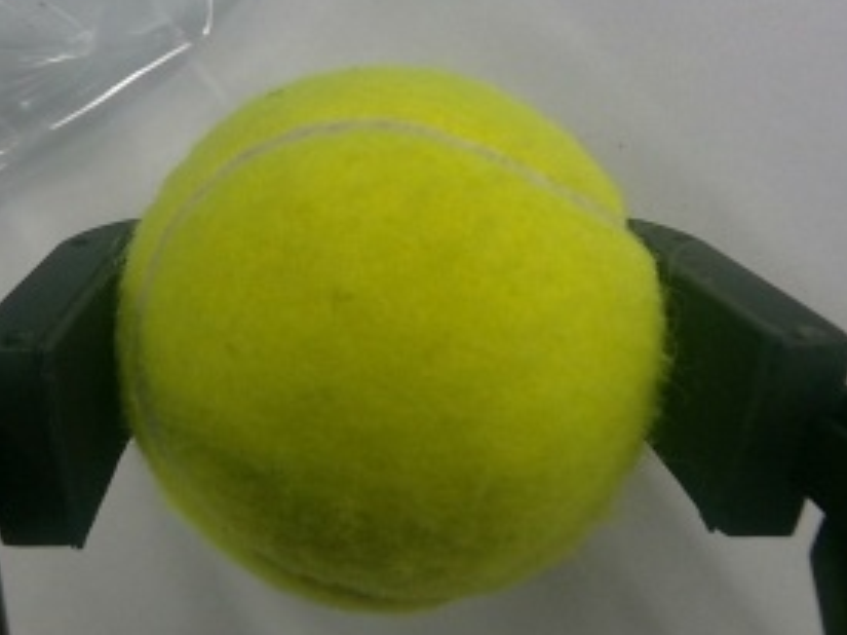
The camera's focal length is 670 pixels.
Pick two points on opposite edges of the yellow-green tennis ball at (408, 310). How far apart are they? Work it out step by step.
Real size ~ 6.5 cm
Endpoints: (243, 559), (537, 118)
Apparent size = sqrt((537 - 243)**2 + (559 - 118)**2) = 530 px
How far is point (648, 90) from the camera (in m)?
0.128
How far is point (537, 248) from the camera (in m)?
0.072
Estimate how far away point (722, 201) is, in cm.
12.2
